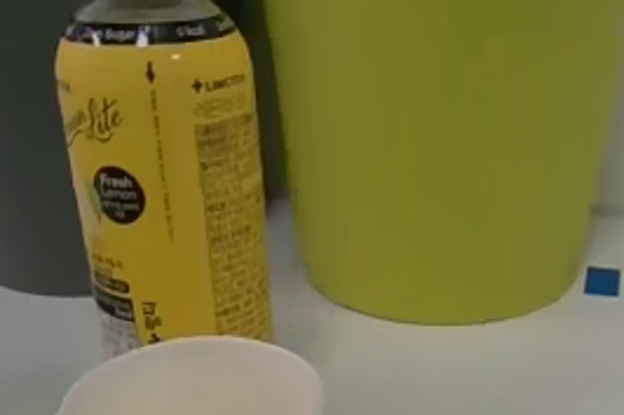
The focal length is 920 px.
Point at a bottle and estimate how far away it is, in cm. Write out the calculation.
Position in the image: (156, 106)
Edge pixels: (63, 123), (255, 102)
Size in pixels = sqrt((255 - 63)**2 + (123 - 102)**2) = 193 px
Real size ~ 6.1 cm
Distance = focal length * real size / size in pixels = 920 * 6.1 / 193 = 29.1 cm
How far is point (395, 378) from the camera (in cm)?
42.4
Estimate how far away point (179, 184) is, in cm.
29.4
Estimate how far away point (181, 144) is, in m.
0.288
